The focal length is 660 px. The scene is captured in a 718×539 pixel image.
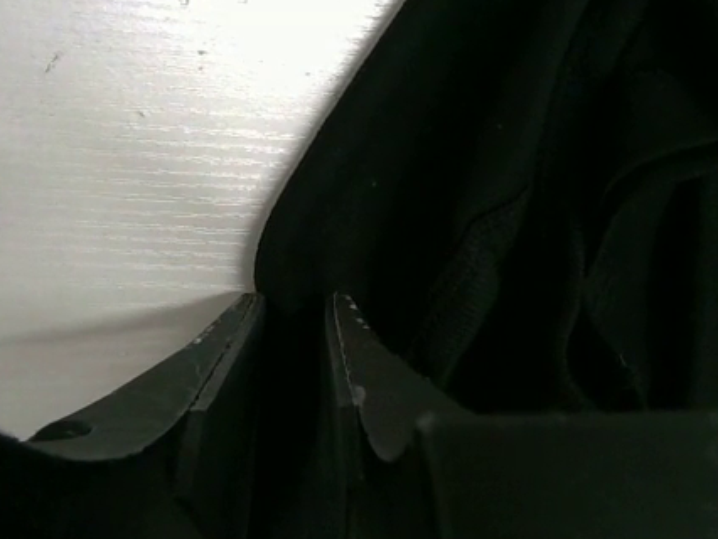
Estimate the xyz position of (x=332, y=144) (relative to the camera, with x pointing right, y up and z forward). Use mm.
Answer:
(-6, 28, 147)

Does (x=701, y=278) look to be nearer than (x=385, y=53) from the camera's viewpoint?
No

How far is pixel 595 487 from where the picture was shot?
1.29 inches

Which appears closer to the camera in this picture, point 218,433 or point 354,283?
point 218,433

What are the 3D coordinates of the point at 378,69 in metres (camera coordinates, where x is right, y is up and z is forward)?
(0.004, 0.045, 0.148)

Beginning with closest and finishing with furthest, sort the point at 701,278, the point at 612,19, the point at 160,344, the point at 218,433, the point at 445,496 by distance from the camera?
1. the point at 445,496
2. the point at 218,433
3. the point at 160,344
4. the point at 612,19
5. the point at 701,278

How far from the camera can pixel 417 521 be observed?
3.3cm

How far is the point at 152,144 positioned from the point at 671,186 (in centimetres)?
13.7

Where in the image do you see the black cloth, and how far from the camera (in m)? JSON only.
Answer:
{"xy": [595, 127], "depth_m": 0.170}

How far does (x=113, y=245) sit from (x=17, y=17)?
0.05m

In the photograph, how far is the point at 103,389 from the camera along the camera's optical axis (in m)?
0.14

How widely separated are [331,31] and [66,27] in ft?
0.18

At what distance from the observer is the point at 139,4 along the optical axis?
4.96 inches

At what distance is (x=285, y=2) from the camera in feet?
0.46

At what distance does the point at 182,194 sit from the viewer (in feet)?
0.46

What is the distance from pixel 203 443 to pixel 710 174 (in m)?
0.17

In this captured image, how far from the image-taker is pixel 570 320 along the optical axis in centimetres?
17.2

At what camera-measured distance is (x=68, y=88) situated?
0.12 m
